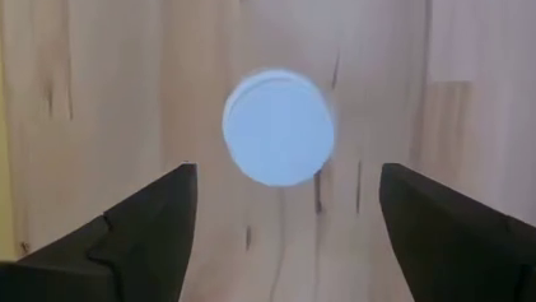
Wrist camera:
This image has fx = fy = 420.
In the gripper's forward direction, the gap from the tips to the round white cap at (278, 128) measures 0.029 m.
